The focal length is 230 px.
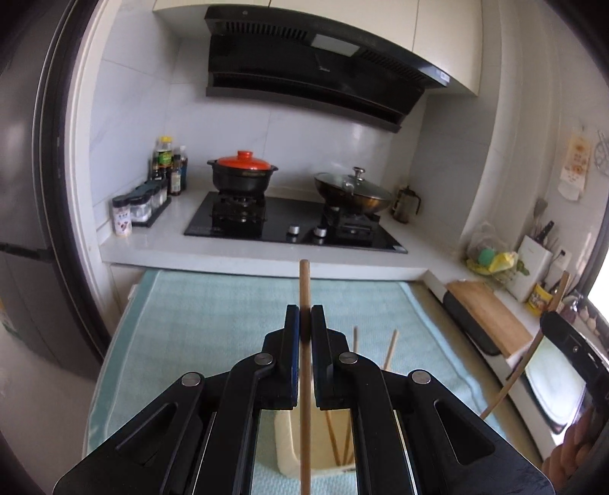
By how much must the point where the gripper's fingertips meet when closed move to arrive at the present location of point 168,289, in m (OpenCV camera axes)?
(-0.317, 0.054, 0.357)

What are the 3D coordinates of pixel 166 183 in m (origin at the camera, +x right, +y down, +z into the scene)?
(-0.509, -0.258, 0.752)

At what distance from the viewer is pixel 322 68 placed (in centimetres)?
68.7

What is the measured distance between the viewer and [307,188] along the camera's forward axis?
3.627 feet

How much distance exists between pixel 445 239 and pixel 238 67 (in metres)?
1.086

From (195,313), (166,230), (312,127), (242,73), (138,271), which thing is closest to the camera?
(195,313)

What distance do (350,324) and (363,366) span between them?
47.5 centimetres

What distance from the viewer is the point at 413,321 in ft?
1.835

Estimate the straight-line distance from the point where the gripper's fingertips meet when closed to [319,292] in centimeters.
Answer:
47.3

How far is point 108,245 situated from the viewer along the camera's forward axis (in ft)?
1.581

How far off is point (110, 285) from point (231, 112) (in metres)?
0.826

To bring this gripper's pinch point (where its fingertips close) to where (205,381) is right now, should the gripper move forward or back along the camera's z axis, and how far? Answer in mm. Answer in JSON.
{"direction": "back", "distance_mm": 63}

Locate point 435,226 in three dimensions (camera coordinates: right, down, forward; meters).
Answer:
(0.609, -0.119, 0.955)

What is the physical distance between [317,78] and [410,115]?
1.879 feet

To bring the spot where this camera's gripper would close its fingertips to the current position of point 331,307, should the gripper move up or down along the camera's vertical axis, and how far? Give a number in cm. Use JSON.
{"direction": "down", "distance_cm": 9.9}

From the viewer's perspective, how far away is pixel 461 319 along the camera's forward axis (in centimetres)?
54.0

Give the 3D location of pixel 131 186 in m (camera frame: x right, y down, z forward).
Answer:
(-0.589, -0.228, 0.630)

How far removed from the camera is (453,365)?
433mm

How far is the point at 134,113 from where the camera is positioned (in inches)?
20.38

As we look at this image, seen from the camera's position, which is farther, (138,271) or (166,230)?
(166,230)

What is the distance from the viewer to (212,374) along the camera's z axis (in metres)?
0.343

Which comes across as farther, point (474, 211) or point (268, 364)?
point (474, 211)

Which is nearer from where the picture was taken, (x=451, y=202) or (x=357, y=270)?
(x=357, y=270)

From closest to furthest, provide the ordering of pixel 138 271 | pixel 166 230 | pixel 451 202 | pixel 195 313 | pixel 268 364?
pixel 268 364 → pixel 195 313 → pixel 138 271 → pixel 166 230 → pixel 451 202

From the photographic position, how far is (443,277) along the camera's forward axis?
683 mm

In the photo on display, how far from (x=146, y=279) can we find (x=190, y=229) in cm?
20.2

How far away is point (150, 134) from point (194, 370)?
0.853 metres
